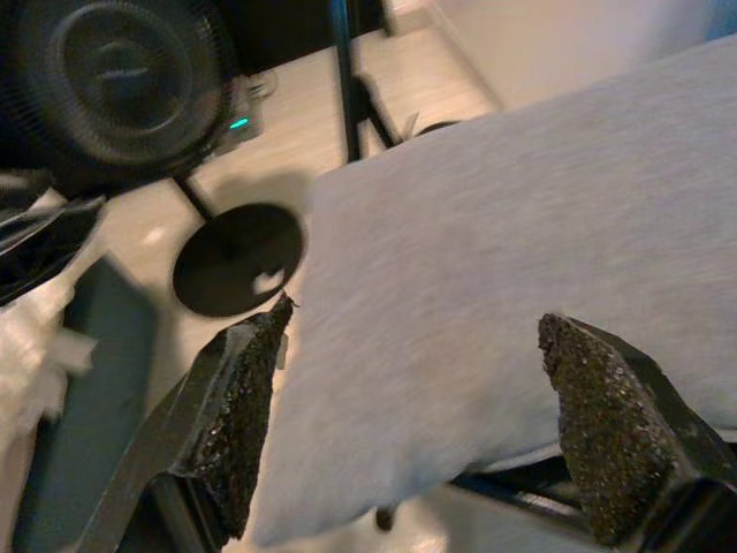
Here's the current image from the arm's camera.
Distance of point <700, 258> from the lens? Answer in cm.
roughly 20.1 cm

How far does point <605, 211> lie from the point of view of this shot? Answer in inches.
roughly 8.7 in

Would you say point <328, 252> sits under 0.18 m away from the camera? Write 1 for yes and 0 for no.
0

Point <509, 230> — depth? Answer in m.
roughly 0.233 m

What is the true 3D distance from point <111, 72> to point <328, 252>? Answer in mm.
roughly 601 mm

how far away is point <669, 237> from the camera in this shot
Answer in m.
roughly 0.207 m

